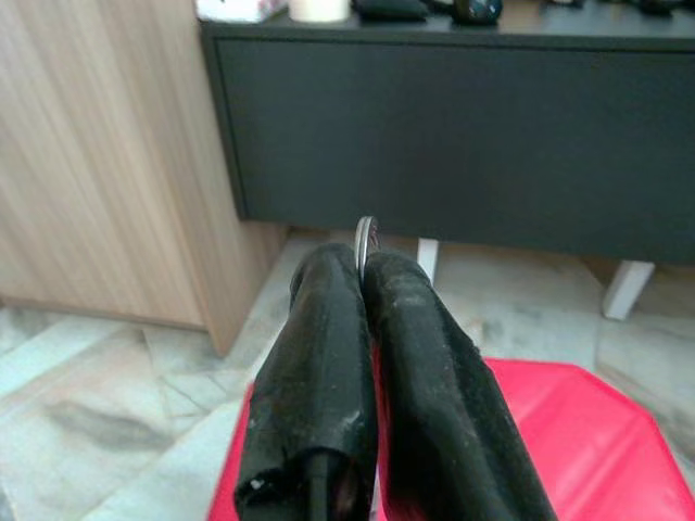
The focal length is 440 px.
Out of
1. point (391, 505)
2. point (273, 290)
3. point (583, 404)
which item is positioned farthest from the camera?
point (273, 290)

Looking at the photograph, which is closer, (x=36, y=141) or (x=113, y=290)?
(x=36, y=141)

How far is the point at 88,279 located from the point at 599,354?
977 mm

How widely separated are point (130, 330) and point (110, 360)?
78 millimetres

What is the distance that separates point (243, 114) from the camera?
69.7 cm

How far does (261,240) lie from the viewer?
37.76 inches

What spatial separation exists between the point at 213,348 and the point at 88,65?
0.548m

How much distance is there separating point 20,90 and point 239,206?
0.358 m

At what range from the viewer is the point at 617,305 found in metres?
0.891

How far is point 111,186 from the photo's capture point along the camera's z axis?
2.084ft

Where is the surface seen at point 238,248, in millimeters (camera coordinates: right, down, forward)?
(-202, -16, 852)

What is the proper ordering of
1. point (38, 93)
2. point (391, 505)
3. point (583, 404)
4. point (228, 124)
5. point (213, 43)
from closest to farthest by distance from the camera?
point (391, 505)
point (583, 404)
point (38, 93)
point (213, 43)
point (228, 124)

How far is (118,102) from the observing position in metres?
0.541

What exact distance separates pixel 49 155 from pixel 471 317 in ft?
2.640

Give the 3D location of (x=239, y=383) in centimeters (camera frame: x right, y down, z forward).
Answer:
(-19.2, 23.7, 81.5)

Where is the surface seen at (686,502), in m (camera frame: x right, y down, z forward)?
(0.182, 0.130, 0.231)

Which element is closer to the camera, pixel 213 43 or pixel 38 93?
pixel 38 93

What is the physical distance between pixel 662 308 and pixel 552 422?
2.843 feet

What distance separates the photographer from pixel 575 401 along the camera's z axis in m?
0.276

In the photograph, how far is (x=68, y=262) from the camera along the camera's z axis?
2.536ft

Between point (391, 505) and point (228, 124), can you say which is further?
point (228, 124)

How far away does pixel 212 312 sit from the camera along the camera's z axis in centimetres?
78.3

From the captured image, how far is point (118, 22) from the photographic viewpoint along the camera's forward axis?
1.627 ft
